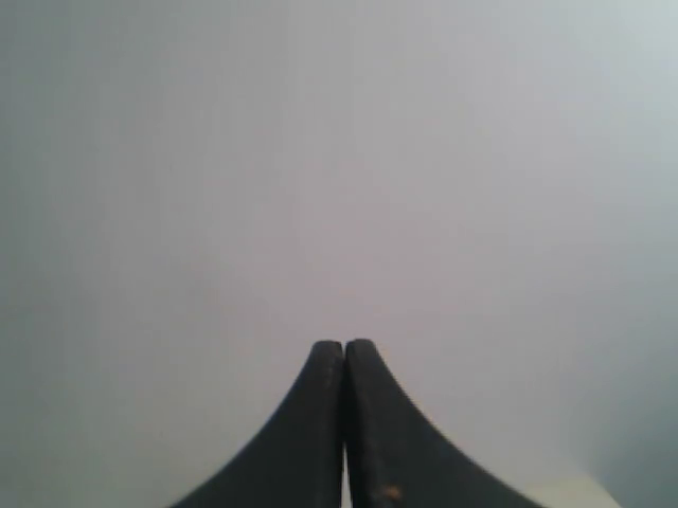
From the lens, the point at (387, 102) is about 0.720 m away.
Along the camera's viewing axis, the point at (126, 196) is 0.729 m out.
The z-distance from the camera to the point at (561, 65) is 0.719 m.
Of the two, the point at (556, 16) and the point at (398, 465), the farther is the point at (556, 16).
Between the point at (357, 328) and the point at (611, 337), the distance is 0.387 m.
